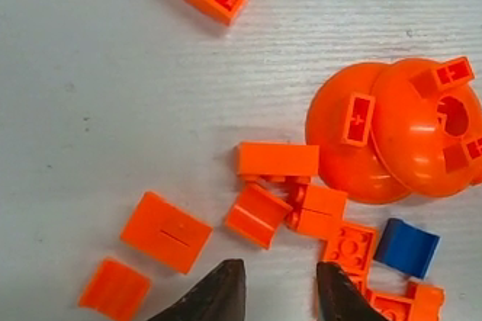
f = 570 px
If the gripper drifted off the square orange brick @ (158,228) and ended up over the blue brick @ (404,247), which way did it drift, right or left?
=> right
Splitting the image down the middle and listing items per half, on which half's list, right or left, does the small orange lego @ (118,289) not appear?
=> right
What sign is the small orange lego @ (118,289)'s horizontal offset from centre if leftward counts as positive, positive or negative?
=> positive
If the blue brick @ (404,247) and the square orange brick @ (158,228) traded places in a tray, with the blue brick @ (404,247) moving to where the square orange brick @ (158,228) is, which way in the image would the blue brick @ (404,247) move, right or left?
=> left
